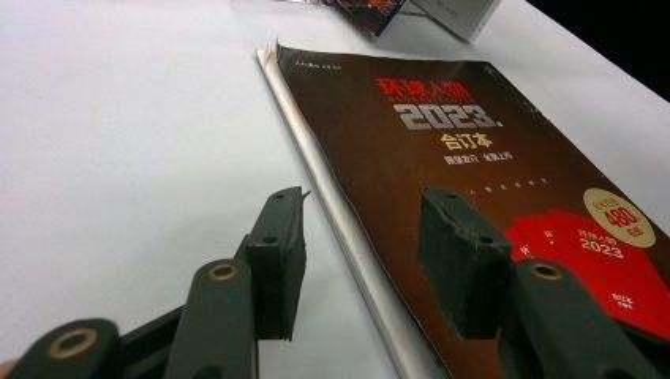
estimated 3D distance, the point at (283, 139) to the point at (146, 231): 7.8 cm
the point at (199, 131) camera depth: 16.3 cm
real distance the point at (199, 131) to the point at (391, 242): 10.3 cm
